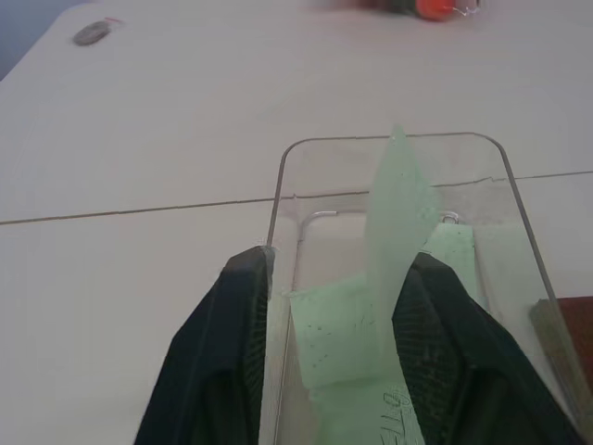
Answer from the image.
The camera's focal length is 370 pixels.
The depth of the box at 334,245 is 0.21 metres.
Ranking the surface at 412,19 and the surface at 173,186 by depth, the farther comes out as the surface at 412,19.
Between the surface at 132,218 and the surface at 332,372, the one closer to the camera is the surface at 332,372.
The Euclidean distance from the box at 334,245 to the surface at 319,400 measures 0.08 metres.
